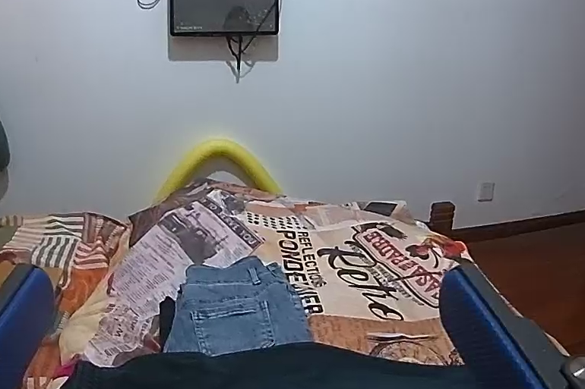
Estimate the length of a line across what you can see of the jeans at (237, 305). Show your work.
True size ≈ 19.4 cm
Endpoints: (174, 315), (297, 296)
Size in the image = √((297 - 174)² + (315 - 296)²) = 124 px
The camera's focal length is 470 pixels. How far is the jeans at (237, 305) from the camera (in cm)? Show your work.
Depth = focal length × true size / size in the image = 470 × 19.4 / 124 = 73.5 cm
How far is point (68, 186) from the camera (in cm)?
182.1
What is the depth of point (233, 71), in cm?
177.3
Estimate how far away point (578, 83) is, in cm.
192.4
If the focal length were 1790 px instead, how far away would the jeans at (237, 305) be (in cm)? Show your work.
Depth = focal length × true size / size in the image = 1790 × 19.4 / 124 = 280.0 cm
